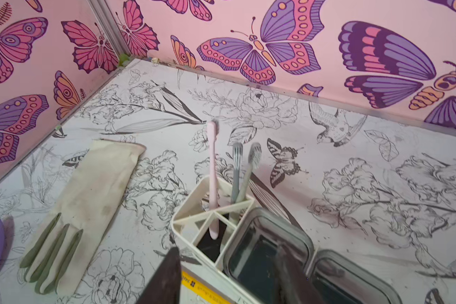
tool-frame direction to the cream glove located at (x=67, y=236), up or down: down
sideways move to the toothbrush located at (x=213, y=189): 1.9 centimetres left
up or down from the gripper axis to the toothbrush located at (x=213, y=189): down
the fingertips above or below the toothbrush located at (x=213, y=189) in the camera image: below
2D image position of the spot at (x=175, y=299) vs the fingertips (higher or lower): lower
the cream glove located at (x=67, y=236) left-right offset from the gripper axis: 26.1 centimetres left
